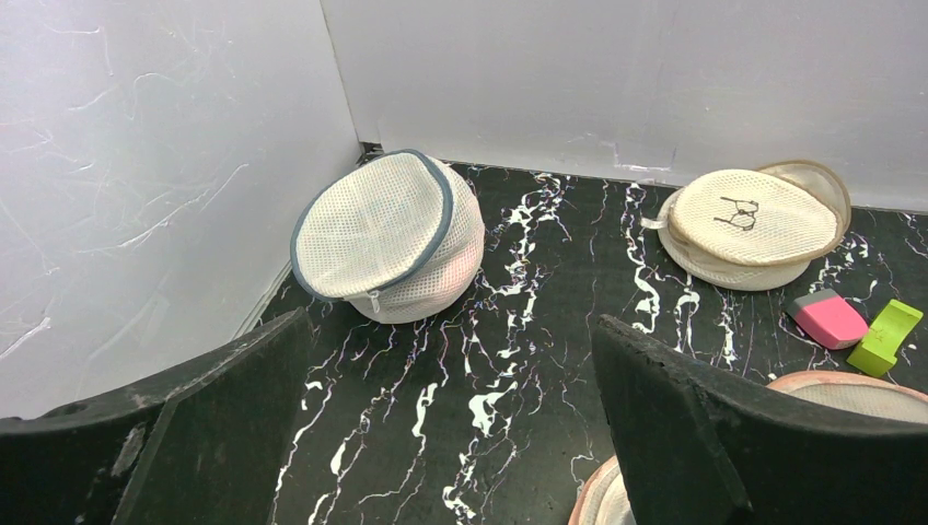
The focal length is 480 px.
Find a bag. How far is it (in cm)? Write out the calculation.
Position in the image: (387, 234)
Endpoints: (311, 202), (477, 268)
Apparent span = √((477 − 311)² + (268 − 202)²) = 179 px
Physical span ≈ 17.7 cm
Distance = focal length × physical span / apparent span = 480 × 17.7 / 179 = 47.5 cm
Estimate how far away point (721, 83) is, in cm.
52.4
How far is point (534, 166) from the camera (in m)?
0.644
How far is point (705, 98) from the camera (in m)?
0.540
